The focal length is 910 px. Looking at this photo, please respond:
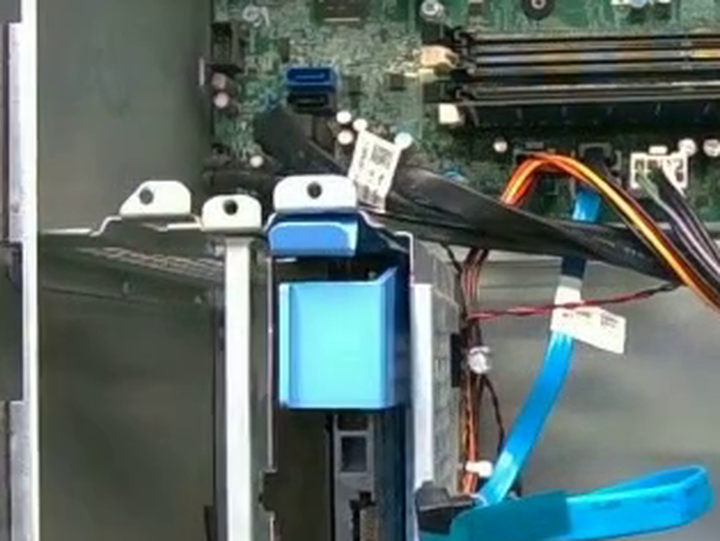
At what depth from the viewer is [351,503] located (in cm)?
19.2

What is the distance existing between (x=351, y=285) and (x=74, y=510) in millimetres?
108

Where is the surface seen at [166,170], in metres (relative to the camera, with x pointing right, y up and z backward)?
(-0.061, 0.031, -0.308)

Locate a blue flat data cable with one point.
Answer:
(565, 514)

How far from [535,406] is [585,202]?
0.067m

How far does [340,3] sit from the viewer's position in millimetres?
346

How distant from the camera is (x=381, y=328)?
0.622ft

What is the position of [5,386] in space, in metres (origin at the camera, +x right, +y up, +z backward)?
(-0.070, -0.024, -0.193)

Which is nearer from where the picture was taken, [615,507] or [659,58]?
[615,507]

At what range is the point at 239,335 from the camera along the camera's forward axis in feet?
0.649

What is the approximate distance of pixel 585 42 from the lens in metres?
0.317

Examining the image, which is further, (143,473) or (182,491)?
(182,491)

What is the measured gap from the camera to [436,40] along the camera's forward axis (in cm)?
31.6

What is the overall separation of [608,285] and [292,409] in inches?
6.30

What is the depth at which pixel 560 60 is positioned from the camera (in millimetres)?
316

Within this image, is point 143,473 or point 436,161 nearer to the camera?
point 143,473

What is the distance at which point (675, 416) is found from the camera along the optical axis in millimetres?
323
